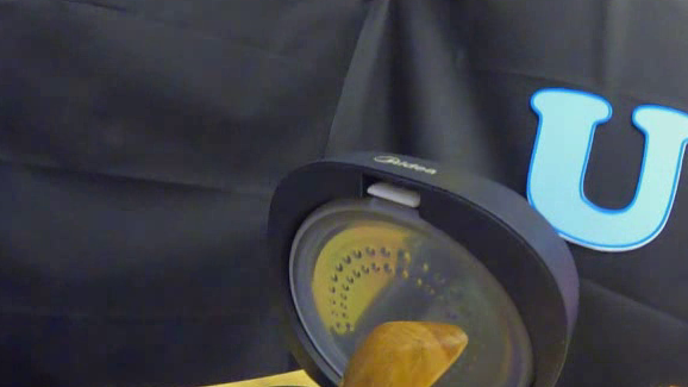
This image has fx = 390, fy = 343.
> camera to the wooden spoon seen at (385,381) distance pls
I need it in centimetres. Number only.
9.5
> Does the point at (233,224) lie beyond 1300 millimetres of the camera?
no
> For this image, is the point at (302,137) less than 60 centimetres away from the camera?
no
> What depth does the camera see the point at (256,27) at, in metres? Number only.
0.921
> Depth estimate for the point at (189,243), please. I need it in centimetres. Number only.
99.3
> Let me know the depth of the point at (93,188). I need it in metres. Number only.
0.808
